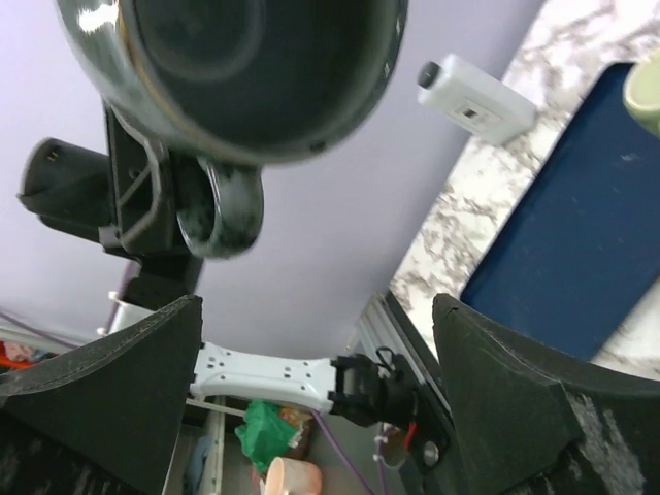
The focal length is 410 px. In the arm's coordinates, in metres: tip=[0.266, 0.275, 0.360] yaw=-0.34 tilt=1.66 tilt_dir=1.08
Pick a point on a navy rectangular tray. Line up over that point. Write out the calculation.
Navy rectangular tray: at (571, 262)
Spot straight below the gripper: right of the picture
Error right in the picture ≈ -0.033 m
Error up in the picture ≈ 0.240 m
Picture right, in the arm's axes = (cos(yaw), sin(yaw)) = (cos(-0.34), sin(-0.34)) = (0.943, -0.333)
Picture up, in the arm's axes = (-sin(yaw), cos(yaw)) = (0.333, 0.943)
Move = error right · picture right + error up · picture up = -0.033 · (0.943, -0.333) + 0.240 · (0.333, 0.943) = (0.049, 0.237) m
Goal = tip + move = (0.266, 0.275) + (0.049, 0.237) = (0.315, 0.512) m
Distance to move = √(0.049² + 0.237²) = 0.242 m
Lined up before the move (within 0.02 m)? 0.242 ≥ 0.02, so no
